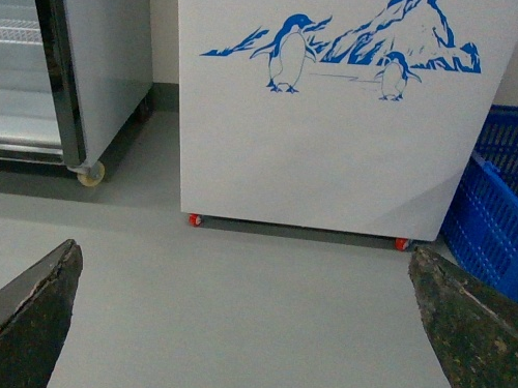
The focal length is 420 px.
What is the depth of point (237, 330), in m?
0.720
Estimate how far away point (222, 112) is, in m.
0.751
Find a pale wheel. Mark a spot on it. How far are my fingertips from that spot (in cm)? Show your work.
Where the fingertips would meet: pixel (244, 258), depth ≈ 10.2 cm
Pale wheel: pixel (91, 174), depth ≈ 99.3 cm
Ahead = object depth − fingertip depth = 99.3 − 10.2 = 89.1 cm
Right of the fingertips ≈ -28.8 cm
Down from the fingertips ≈ -1.5 cm
Distance = √(ahead² + right² + down²) = √(89.1² + (-28.8)² + (-1.5)²) = 93.7 cm
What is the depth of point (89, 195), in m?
1.007
